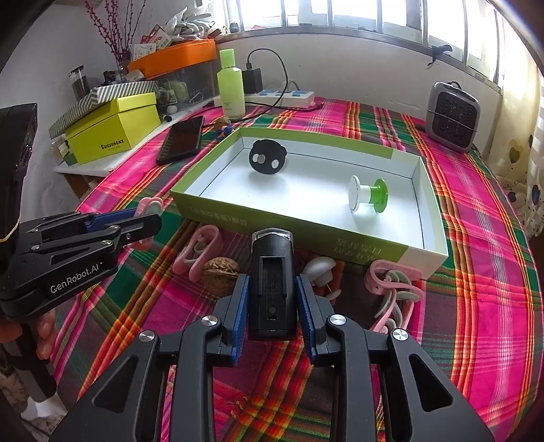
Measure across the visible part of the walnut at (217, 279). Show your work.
True size: about 2.9 cm
Opposite edges: (212, 295), (226, 257)
Size in pixels = sqrt((226 - 212)^2 + (295 - 257)^2) = 40 px
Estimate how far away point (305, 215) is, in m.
0.193
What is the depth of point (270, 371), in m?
0.111
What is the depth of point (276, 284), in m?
0.110
